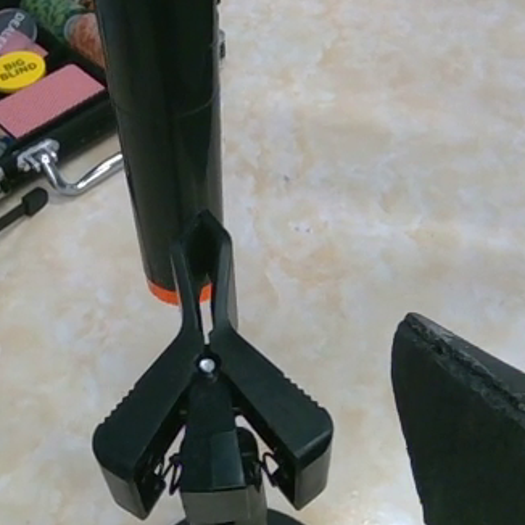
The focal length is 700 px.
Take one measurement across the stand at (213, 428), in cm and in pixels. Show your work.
Actual span ≈ 5.0 cm
Endpoints: (93, 446), (326, 412)
Apparent span = √((326 − 93)² + (446 − 412)²) = 235 px
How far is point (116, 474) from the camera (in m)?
0.14
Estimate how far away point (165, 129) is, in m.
0.21
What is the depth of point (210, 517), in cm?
15.9
